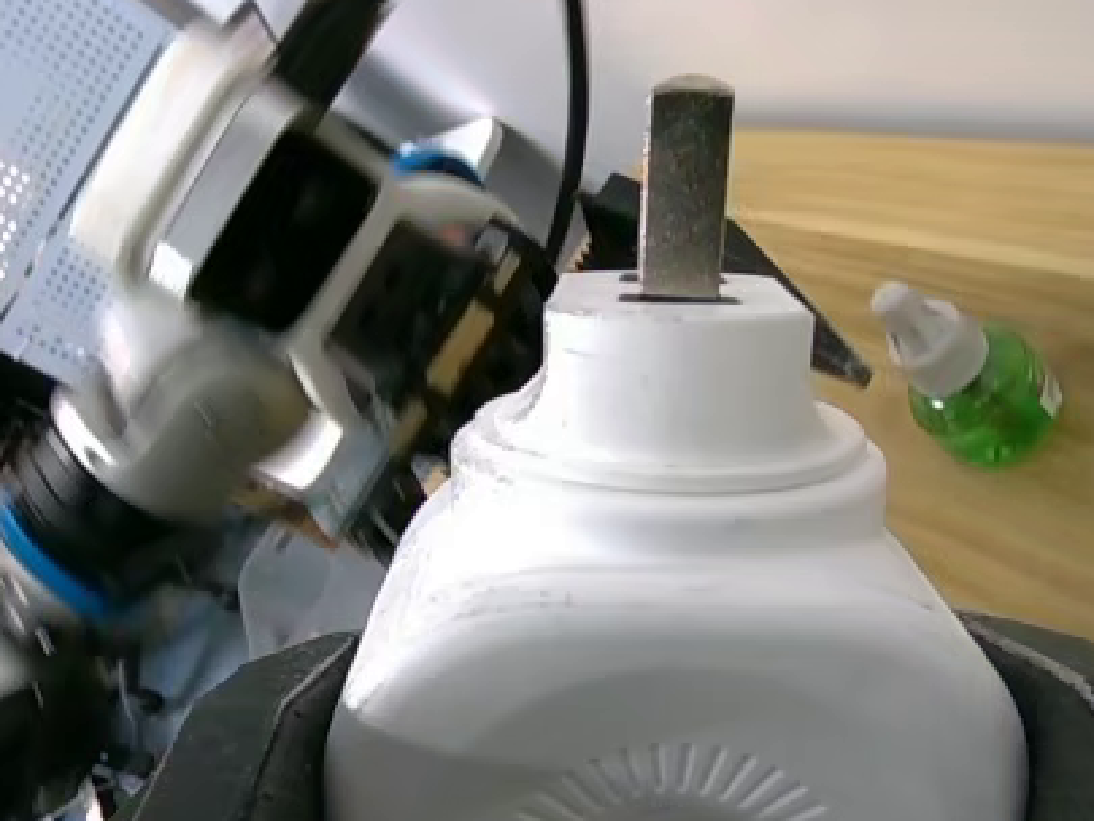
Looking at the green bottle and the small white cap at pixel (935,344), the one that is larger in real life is the green bottle.
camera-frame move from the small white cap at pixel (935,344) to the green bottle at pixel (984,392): 2.0 cm to the right, 1.4 cm down and 1.1 cm forward
